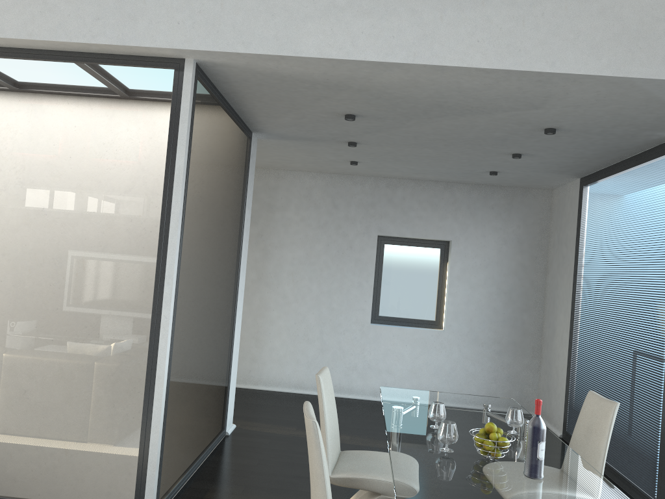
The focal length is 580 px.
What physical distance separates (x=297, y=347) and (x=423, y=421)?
12.9ft

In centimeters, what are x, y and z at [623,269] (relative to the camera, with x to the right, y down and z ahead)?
(245, 17, 485)

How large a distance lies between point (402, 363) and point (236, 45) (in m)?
4.72

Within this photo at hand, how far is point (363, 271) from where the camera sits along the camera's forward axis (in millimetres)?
7020

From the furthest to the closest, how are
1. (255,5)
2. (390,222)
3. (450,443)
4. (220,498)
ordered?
(390,222), (220,498), (255,5), (450,443)

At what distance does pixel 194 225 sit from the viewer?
12.1 feet

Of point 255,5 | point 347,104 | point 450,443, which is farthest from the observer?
point 347,104

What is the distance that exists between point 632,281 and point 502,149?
152 cm

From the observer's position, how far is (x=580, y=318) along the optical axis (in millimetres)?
5747

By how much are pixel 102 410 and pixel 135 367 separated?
314 mm

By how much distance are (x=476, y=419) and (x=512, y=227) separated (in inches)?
158

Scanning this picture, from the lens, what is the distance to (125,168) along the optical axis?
11.1ft

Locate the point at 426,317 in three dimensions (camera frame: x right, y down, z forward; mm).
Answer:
(1177, 845, 7171)

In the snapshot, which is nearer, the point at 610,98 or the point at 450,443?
the point at 450,443

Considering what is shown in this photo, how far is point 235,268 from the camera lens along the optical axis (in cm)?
495

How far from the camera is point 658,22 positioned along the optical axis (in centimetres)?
309

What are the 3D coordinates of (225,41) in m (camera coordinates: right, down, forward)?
(-0.60, -1.16, 3.22)

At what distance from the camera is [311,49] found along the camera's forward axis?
3.19 meters

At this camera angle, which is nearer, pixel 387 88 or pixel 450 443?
pixel 450 443

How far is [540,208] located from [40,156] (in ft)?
18.1

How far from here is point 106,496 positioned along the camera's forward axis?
131 inches

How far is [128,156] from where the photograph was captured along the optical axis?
3382mm

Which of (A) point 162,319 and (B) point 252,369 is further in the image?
(B) point 252,369
